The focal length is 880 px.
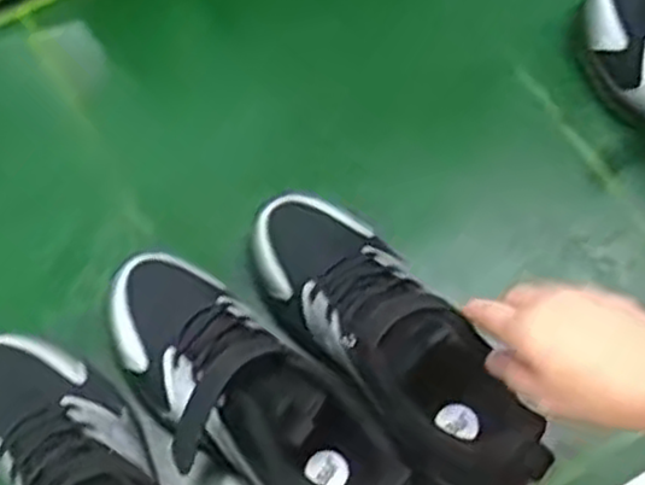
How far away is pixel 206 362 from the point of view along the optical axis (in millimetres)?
545

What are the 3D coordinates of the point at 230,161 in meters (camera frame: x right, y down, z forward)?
(-0.080, -0.070, 0.763)

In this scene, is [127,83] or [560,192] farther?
[127,83]

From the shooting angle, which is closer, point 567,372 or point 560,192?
point 567,372

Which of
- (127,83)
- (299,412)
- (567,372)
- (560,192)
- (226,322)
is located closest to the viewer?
(567,372)

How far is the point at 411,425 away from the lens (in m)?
0.519

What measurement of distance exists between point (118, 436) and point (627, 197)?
0.414m

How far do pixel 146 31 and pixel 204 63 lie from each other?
2.14 inches

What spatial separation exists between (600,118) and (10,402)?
487 millimetres

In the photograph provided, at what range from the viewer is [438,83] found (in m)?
0.726

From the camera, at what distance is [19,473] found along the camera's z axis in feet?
1.607

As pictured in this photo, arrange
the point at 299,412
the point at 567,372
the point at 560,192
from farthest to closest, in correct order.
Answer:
the point at 560,192, the point at 299,412, the point at 567,372

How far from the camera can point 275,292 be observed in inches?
23.55

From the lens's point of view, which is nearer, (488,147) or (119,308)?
(119,308)

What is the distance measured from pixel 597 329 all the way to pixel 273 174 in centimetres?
37.5

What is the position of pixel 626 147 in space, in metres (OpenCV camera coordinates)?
(0.230, -0.071, 0.695)

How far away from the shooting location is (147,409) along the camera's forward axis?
579mm

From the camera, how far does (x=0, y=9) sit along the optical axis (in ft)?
2.366

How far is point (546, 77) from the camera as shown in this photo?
0.718 metres

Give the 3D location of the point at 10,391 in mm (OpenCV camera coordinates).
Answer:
(-197, 94, 534)

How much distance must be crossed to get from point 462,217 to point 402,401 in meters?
0.221

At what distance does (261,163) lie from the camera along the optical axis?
0.759m

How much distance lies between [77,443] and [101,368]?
104mm
